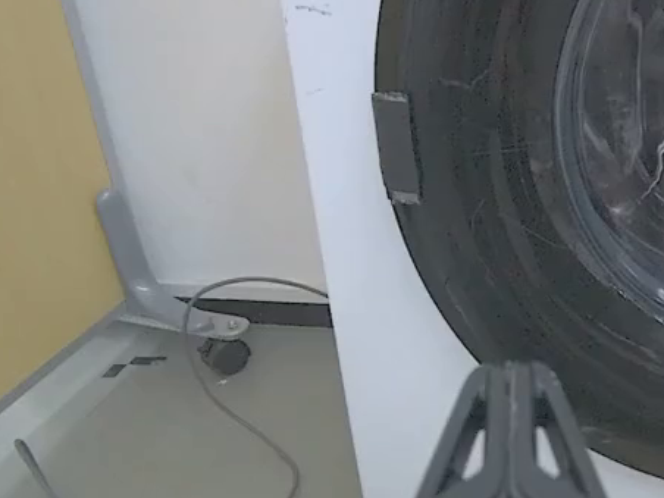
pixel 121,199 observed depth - 1158 mm.
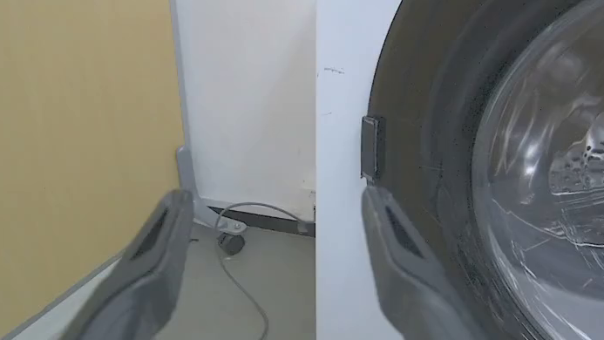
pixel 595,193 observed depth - 425 mm.
